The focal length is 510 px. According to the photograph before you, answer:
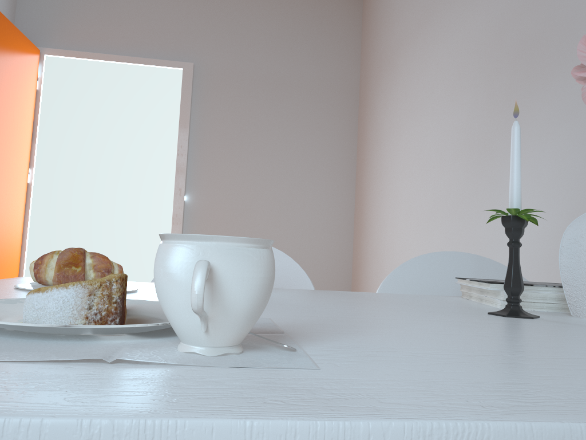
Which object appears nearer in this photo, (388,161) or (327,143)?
(388,161)

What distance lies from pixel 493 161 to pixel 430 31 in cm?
89

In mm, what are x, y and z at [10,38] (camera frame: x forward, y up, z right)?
(2748, 951, -1448)

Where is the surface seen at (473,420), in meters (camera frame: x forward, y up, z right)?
(0.20, -0.08, 0.08)

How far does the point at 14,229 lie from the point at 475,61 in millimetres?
2562

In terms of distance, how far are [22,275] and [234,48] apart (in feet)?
6.37

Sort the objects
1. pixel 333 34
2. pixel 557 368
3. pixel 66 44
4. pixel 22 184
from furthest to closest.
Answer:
1. pixel 333 34
2. pixel 66 44
3. pixel 22 184
4. pixel 557 368

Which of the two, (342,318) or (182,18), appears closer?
(342,318)

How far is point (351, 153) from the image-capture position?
3405mm

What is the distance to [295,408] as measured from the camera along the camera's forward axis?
20 centimetres

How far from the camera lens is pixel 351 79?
3.45m

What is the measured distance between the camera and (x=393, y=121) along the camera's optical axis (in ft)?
9.01

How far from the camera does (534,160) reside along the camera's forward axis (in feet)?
4.99

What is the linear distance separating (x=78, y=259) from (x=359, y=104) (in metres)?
2.95

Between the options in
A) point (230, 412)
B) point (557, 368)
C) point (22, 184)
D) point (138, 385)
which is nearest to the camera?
point (230, 412)

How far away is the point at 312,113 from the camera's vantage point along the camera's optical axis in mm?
3389

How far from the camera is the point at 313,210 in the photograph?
131 inches

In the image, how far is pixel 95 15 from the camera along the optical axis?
3242mm

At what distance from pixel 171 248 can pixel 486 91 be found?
178cm

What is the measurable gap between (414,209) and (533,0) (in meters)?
1.05

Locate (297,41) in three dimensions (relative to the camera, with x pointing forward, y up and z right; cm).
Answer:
(341, 116, 13)

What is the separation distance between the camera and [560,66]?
1.43m

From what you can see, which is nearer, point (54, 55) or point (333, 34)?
point (54, 55)
